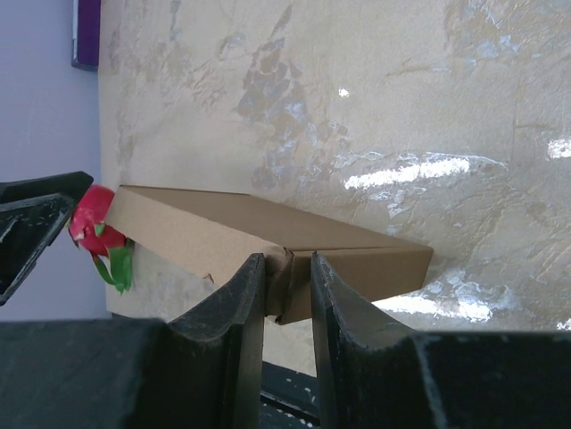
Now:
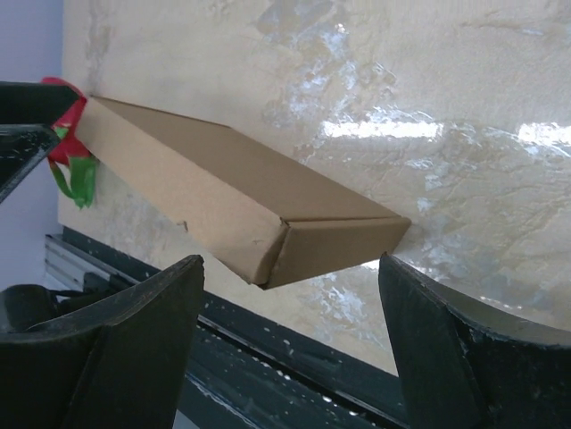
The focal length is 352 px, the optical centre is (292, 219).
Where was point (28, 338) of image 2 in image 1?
on the gripper
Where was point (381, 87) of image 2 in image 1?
[337, 138]
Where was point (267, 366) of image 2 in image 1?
[290, 417]
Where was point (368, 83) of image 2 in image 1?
[327, 137]
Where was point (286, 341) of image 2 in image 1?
[307, 389]
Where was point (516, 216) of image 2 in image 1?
[468, 225]
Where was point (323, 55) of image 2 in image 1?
[289, 123]
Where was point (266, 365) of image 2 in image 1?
[290, 415]
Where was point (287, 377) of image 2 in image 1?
[310, 424]
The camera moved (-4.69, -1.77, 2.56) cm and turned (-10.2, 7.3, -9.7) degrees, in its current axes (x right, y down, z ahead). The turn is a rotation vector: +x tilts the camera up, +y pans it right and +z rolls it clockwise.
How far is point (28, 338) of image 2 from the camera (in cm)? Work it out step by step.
Match in image 1: it moves with the camera, so can't triangulate
Depth by eye ~ 5.7 cm
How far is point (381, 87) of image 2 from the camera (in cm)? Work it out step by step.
Match in image 1: (337, 138)
Lens distortion: small
Corrected for the turn = (337, 138) rotated by (10.2, -7.3, 9.7) degrees = (312, 76)
Shift in x = 312 - 381 = -69 px
Pixels from centre = 312 - 292 = 20 px
Depth = (focal length * move right - pixels from centre * move ahead) / shift = (352 * (-4.69) - 20 * 2.56) / (-69) = (-1650.88 - 51.2) / (-69) = -1702.08 / (-69) = 24.7 cm
